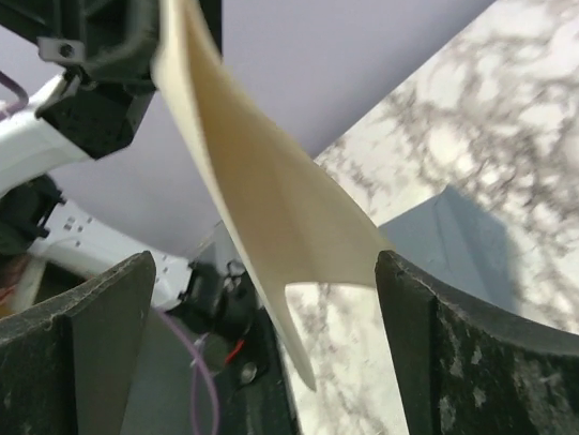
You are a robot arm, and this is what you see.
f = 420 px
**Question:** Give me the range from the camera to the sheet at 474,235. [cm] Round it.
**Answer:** approx. 50 centimetres

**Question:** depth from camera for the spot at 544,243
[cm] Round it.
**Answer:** approx. 44 centimetres

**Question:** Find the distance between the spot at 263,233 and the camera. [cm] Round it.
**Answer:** approx. 16 centimetres

